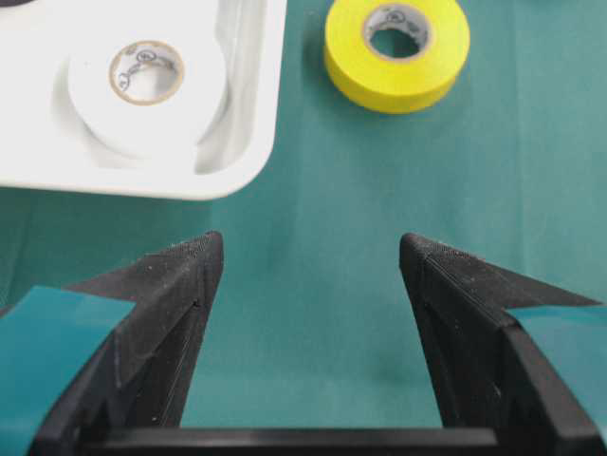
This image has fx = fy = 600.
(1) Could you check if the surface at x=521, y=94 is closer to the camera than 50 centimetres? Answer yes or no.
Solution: yes
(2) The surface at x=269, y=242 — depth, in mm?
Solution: 271 millimetres
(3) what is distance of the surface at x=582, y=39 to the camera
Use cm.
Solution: 31.3 centimetres
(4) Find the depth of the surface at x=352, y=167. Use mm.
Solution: 284 millimetres
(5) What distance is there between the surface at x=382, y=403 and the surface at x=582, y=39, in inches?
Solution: 8.4 inches
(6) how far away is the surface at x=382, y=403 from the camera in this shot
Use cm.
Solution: 24.9 centimetres
